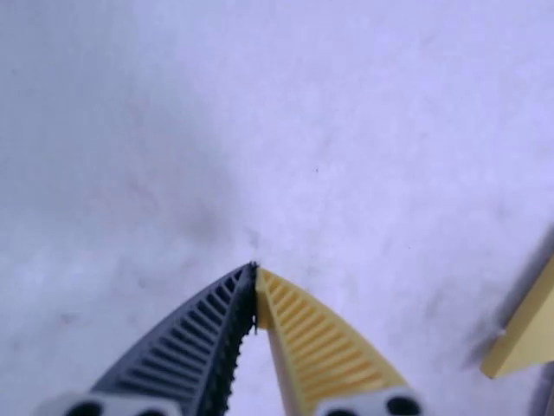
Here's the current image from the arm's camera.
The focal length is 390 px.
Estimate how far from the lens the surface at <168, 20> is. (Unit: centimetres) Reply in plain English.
It's roughly 12.8 cm from the lens.
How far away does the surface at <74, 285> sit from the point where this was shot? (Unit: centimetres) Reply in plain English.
About 13.6 cm.
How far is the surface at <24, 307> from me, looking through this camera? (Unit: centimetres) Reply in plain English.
About 13.5 cm.
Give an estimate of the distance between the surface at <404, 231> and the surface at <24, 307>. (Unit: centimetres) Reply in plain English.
Straight line: 13.7 cm.
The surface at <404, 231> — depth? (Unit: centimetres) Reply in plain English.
Estimated at 14.5 cm.
